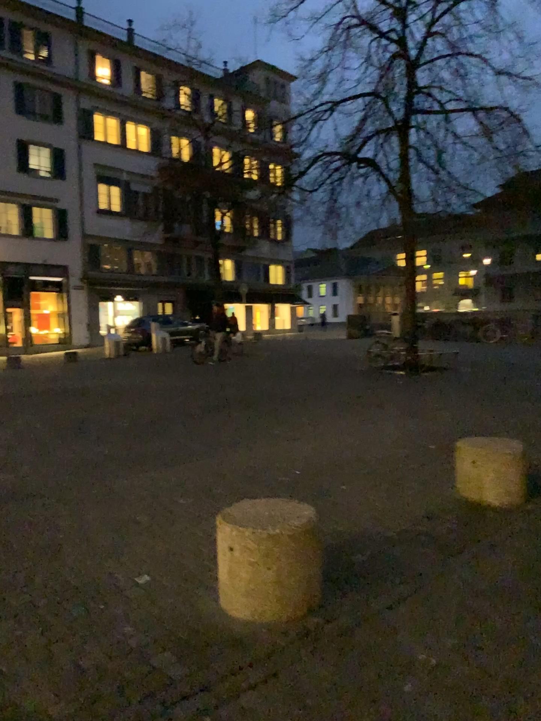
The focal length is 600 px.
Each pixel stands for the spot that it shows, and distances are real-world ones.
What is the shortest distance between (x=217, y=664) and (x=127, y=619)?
1.81 feet

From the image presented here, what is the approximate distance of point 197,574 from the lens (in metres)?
3.08

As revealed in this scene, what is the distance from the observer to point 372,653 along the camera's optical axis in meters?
2.35

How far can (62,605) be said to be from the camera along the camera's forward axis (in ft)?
9.09

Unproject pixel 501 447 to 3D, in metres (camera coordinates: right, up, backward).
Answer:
(1.69, -0.69, -4.35)

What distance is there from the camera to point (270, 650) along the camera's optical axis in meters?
2.38

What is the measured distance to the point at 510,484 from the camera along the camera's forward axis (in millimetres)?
4285

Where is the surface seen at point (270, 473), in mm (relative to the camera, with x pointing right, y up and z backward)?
(10, -986, -4887)

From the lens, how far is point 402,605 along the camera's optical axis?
2750mm

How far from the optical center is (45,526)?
3.80m

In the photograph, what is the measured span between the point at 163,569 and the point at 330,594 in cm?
90

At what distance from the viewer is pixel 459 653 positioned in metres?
2.35

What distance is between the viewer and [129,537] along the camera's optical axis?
3.60 metres

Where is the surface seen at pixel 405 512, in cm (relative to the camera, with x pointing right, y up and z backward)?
(92, -108, -402)

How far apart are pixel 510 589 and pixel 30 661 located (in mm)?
2190
